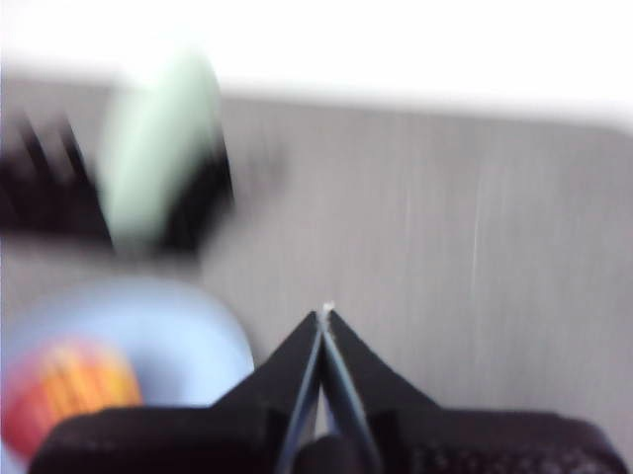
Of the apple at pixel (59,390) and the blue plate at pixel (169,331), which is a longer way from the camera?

The blue plate

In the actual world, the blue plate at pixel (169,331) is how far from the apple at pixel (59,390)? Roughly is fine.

~125 millimeters

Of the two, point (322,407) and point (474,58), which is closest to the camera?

Point (322,407)

